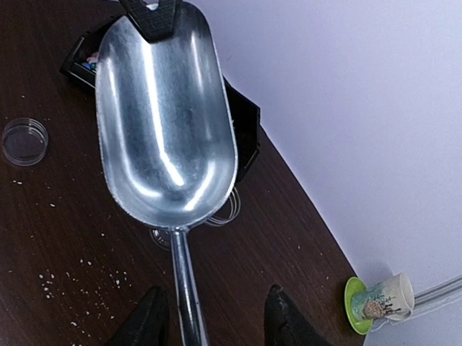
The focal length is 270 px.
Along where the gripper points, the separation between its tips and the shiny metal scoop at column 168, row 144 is 5.1 cm.
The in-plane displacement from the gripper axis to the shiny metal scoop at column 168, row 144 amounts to 2.2 cm left and 4.2 cm up.
